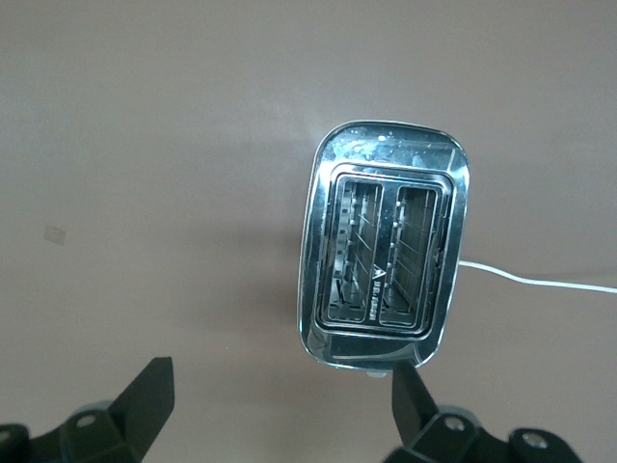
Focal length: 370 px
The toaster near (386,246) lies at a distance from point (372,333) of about 9.0 cm.
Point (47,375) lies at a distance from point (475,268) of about 67.9 cm.
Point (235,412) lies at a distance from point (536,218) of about 54.6 cm.
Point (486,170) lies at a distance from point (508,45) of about 17.1 cm.
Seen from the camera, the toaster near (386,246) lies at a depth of 36.4 cm.
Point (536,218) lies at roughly 54.4 cm from the camera.
